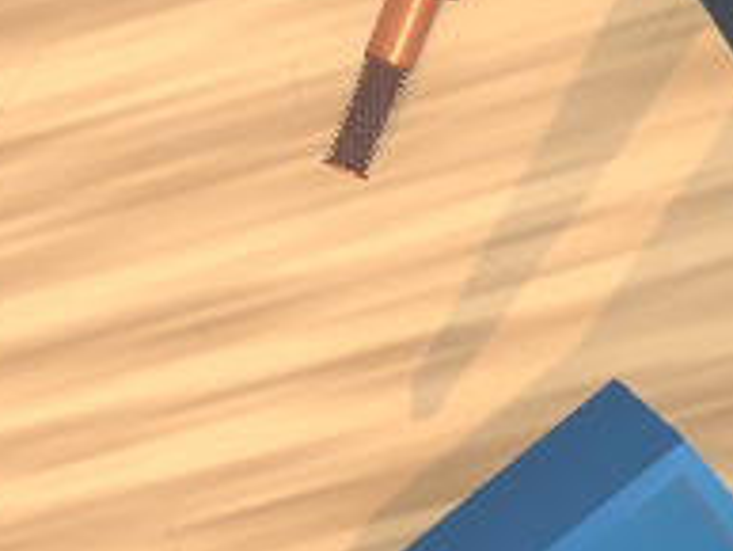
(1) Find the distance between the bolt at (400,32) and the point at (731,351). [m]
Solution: Somewhere around 0.074 m.
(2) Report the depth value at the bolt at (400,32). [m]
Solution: Roughly 0.162 m from the viewpoint.
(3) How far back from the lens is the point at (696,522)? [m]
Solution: That's 0.181 m.
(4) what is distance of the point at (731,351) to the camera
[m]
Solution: Maybe 0.181 m.
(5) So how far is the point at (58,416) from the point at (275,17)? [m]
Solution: It's about 0.072 m.
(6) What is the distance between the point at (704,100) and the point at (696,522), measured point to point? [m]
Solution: They're about 0.067 m apart.
